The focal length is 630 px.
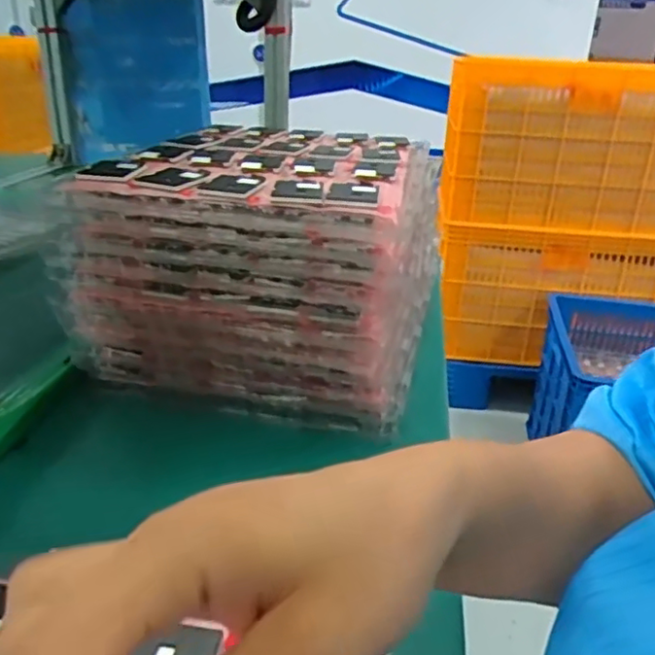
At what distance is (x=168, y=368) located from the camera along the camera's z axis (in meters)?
0.468

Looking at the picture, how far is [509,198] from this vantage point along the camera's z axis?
4.986 ft

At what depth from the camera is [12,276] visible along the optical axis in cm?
61.6

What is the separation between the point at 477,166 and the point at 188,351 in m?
1.191

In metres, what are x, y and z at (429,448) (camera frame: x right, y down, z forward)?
(0.034, 0.040, 0.208)

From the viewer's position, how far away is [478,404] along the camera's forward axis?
172.5 cm

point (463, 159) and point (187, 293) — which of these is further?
point (463, 159)

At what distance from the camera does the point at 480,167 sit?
4.880 ft

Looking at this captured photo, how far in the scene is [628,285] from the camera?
1566mm

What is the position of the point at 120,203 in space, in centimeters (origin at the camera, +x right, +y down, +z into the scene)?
(-13.8, -8.3, 41.9)

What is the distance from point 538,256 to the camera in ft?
5.180

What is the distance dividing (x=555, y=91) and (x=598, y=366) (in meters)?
0.664

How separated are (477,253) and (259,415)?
123.1 centimetres

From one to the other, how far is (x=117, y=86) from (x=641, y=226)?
1.197 meters

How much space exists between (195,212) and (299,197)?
0.229 ft

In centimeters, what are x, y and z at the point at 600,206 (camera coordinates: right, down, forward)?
(63.9, -28.4, 147.2)

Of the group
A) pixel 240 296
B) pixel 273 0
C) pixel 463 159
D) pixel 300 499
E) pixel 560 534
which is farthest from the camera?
pixel 463 159

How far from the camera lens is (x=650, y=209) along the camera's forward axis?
1.469 metres

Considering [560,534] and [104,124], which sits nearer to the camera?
[560,534]

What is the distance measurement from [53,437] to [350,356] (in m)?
0.207

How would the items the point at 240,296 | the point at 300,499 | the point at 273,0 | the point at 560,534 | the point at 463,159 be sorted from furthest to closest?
the point at 463,159
the point at 273,0
the point at 240,296
the point at 560,534
the point at 300,499

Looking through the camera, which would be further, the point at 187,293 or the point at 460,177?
the point at 460,177

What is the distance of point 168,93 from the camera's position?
3.622 ft
